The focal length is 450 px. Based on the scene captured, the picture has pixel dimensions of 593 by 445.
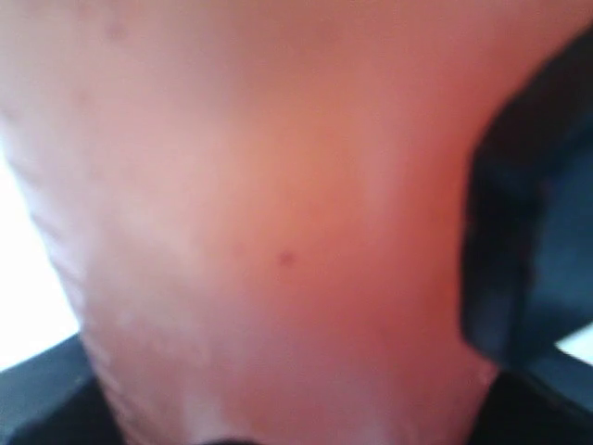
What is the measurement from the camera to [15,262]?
0.884 ft

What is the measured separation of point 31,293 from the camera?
251 mm

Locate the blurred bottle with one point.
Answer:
(279, 213)
